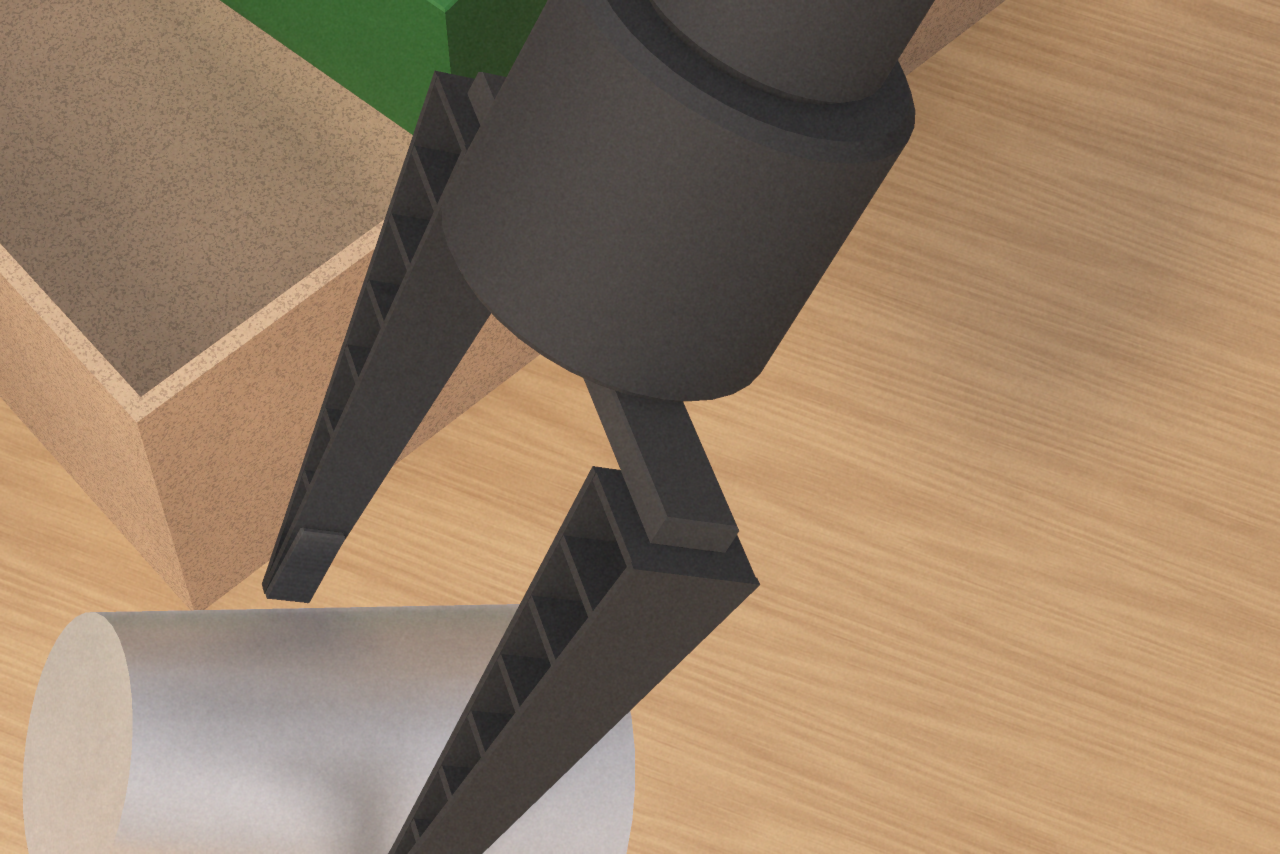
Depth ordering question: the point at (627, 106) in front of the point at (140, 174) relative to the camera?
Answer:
Yep.
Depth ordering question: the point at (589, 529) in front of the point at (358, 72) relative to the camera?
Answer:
Yep.
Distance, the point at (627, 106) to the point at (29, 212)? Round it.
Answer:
Close to 52 centimeters.
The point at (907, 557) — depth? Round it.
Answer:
That's 92 centimeters.
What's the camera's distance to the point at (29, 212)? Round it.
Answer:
I'd say 97 centimeters.
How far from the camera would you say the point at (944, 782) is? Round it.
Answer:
I'd say 88 centimeters.
